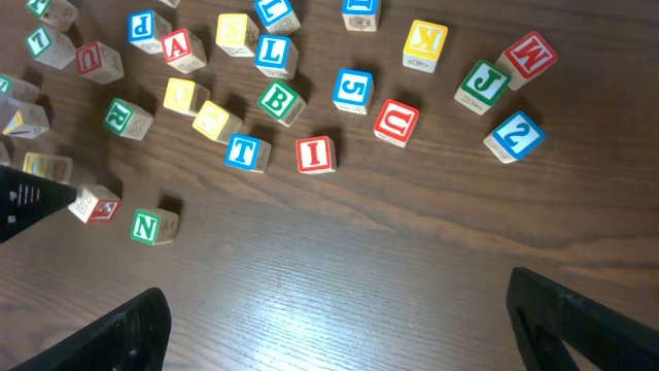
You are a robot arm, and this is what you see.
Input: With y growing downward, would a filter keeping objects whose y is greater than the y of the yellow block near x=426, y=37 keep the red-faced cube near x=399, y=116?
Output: yes
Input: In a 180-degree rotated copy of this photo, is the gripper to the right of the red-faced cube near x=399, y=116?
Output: yes
